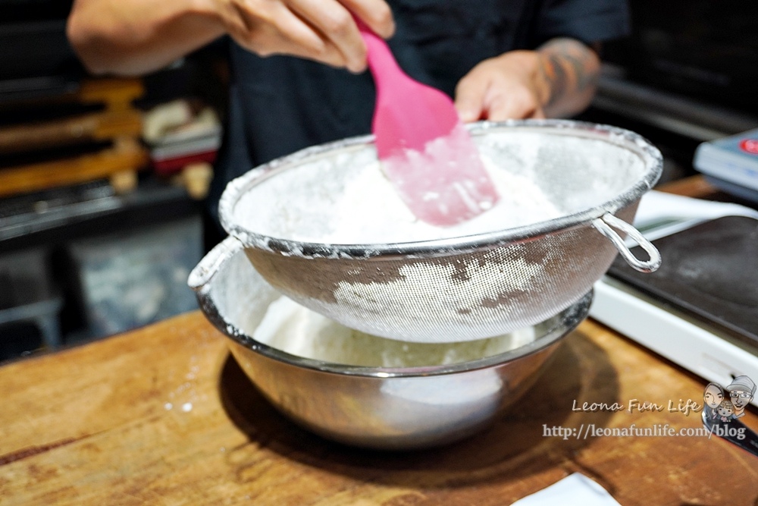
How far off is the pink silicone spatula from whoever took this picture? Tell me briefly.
Somewhere near 657 millimeters.
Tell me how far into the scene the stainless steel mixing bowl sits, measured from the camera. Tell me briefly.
Roughly 515 millimeters.
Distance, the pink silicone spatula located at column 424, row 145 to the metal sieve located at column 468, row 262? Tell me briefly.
Roughly 187 millimeters.
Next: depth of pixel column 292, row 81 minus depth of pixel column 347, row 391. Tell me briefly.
Around 365 millimeters deeper.
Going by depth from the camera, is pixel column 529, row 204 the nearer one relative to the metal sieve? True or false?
false
